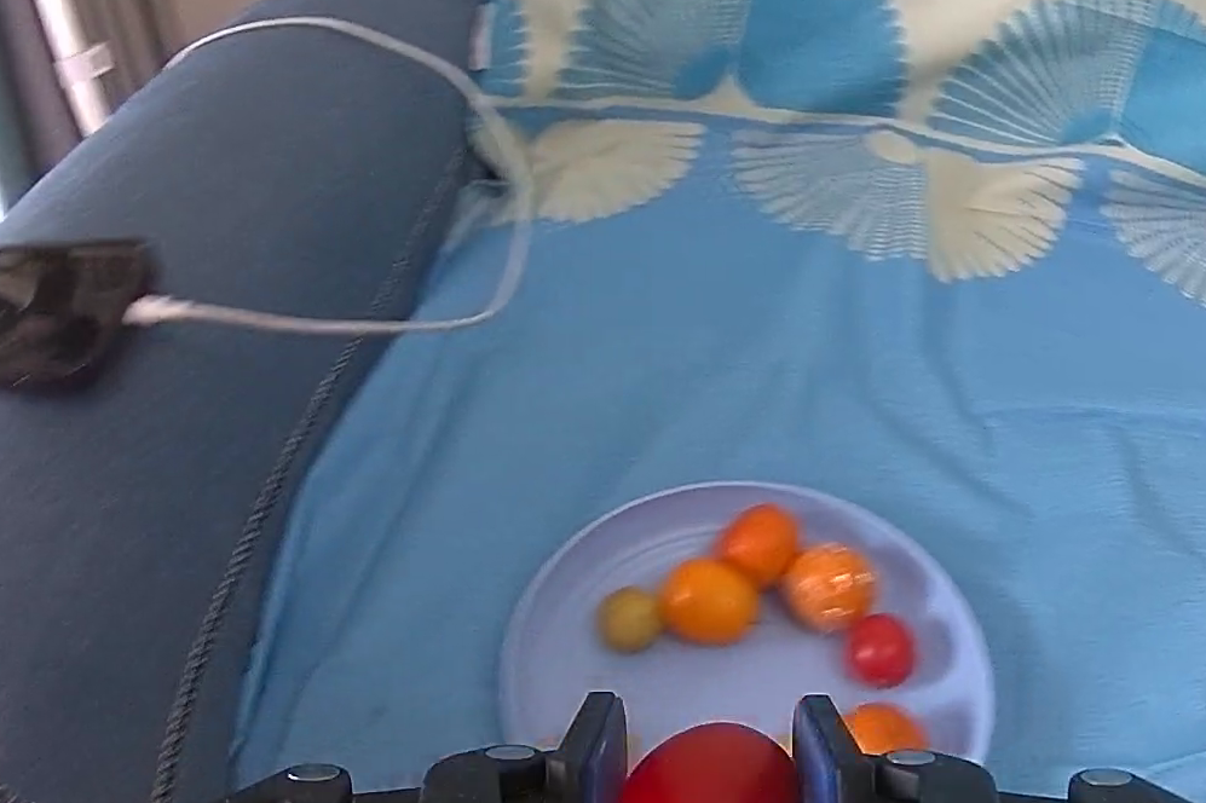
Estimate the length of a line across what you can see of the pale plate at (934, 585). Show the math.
Actual size ~ 19.8 cm
Edge pixels: (509, 623), (976, 621)
Size in pixels = sqrt((976 - 509)**2 + (623 - 621)**2) = 467 px
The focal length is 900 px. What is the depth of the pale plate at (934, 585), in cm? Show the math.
Distance = focal length * actual size / size in pixels = 900 * 19.8 / 467 = 38.2 cm
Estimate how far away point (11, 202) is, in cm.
63.3
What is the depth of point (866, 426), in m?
0.473
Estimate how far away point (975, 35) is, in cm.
58.0
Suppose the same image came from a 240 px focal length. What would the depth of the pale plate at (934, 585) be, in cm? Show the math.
Distance = focal length * actual size / size in pixels = 240 * 19.8 / 467 = 10.2 cm
